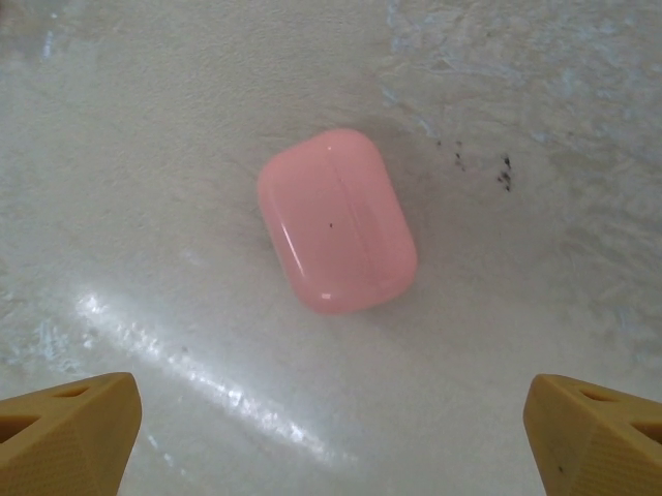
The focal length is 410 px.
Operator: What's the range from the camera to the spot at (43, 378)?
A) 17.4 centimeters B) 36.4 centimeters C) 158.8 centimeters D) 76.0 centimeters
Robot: A)
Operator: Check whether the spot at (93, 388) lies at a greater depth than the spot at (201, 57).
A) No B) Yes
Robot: A)
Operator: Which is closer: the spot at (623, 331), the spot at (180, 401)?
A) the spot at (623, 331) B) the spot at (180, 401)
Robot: A)
